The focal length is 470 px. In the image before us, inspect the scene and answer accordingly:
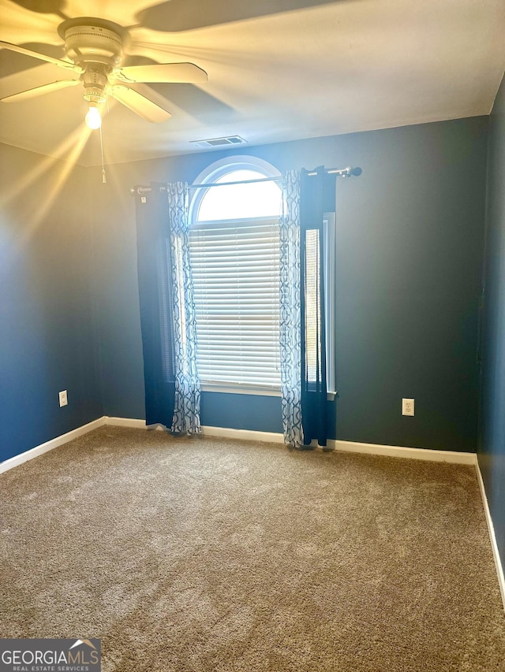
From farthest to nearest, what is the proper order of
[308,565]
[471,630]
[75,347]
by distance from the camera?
[75,347], [308,565], [471,630]

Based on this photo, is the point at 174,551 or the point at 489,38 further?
the point at 174,551

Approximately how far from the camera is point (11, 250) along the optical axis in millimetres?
3396

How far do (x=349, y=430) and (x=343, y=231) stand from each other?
1492mm

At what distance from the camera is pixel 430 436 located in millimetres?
3365

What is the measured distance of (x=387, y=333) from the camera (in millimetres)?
3387

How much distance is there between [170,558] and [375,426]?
6.01ft

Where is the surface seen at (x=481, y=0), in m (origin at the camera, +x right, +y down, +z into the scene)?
(0.82, -1.20, 1.68)

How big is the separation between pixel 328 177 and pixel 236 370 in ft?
5.41

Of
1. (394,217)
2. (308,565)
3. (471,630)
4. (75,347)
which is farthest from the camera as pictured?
(75,347)

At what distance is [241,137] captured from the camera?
3.36 m

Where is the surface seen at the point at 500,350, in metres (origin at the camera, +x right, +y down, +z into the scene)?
(1.17, 0.07, 2.23)

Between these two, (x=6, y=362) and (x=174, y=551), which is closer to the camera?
(x=174, y=551)

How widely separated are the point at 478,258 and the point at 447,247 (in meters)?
0.21

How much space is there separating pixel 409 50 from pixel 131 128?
1.80m

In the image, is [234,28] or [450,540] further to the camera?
[450,540]

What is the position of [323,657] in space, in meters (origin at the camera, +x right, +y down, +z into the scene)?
(0.25, 1.15, 1.68)

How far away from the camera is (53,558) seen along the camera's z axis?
231cm

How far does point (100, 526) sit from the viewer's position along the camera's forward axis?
2.60m

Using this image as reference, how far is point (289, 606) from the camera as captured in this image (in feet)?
6.38

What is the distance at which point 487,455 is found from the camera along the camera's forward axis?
265cm

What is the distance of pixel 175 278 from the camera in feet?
12.7

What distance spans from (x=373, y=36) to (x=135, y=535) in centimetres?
262
